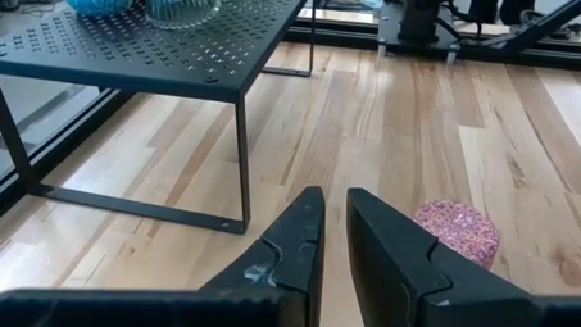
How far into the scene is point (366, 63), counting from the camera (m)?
0.619 metres
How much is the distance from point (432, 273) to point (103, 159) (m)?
0.424 metres
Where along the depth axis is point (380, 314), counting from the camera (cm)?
7.8 centimetres
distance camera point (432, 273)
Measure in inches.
2.5 inches
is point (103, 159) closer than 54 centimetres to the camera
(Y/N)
Y
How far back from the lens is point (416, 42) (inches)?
24.8 inches
